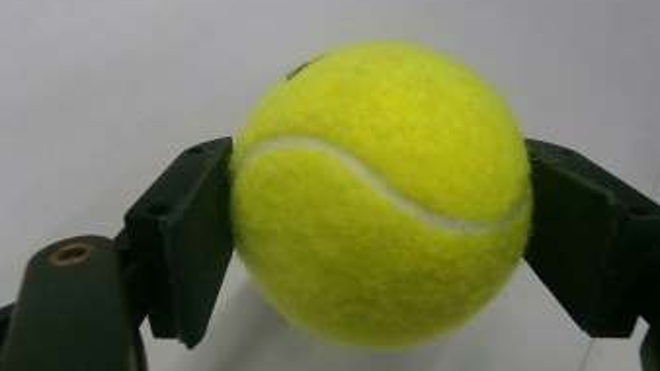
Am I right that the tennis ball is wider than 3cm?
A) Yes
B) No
A)

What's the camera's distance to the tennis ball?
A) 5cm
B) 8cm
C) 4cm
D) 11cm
B)

